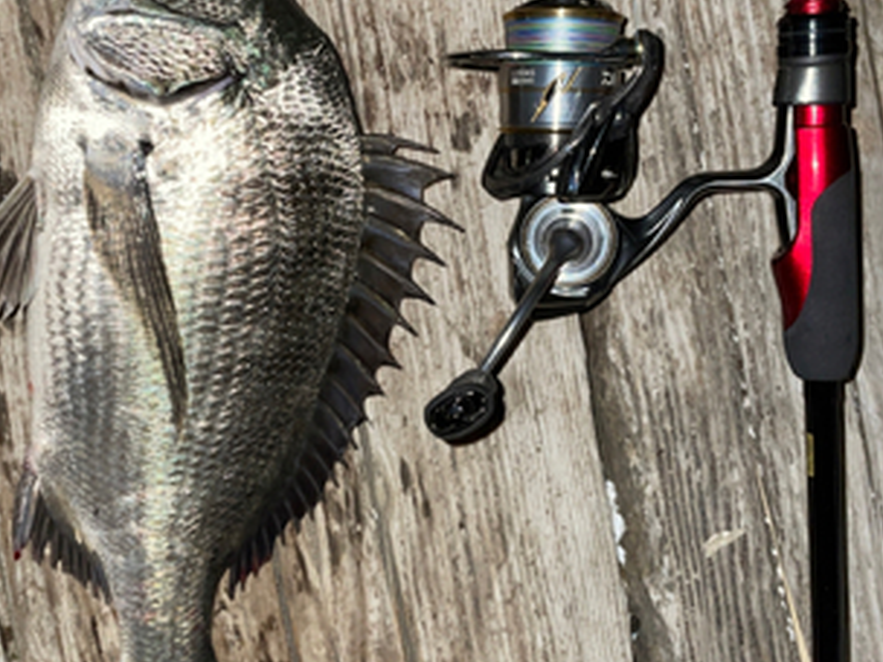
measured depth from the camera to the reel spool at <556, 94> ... 66 centimeters
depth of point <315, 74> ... 64 centimeters
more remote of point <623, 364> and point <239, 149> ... Point <623, 364>
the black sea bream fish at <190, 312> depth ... 63 centimeters
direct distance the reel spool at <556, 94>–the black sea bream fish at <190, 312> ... 16 centimeters
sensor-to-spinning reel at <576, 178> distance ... 66 centimeters
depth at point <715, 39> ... 72 centimeters
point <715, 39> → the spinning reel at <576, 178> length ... 11 centimeters
